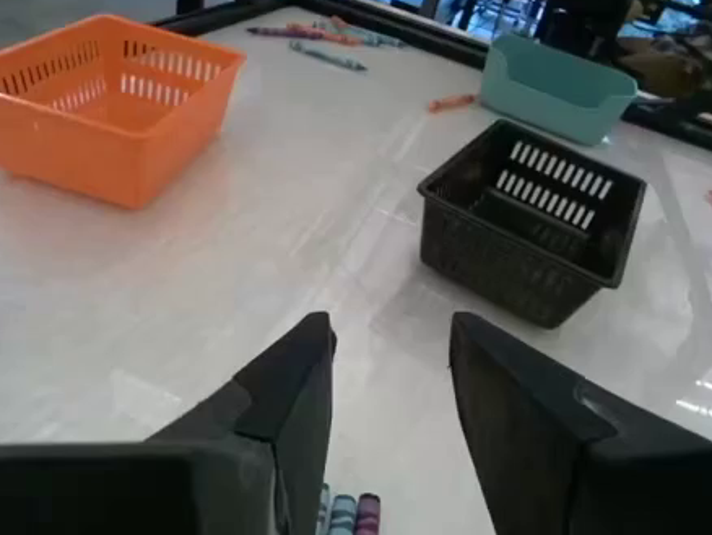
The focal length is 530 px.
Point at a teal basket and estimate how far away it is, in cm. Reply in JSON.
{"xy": [571, 85], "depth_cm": 58.1}
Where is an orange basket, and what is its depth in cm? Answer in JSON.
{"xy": [95, 103], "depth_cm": 38.7}
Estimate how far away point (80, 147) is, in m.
0.286
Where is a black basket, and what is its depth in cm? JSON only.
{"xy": [530, 208], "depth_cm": 39.7}
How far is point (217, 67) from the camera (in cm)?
40.2
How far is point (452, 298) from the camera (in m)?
0.306
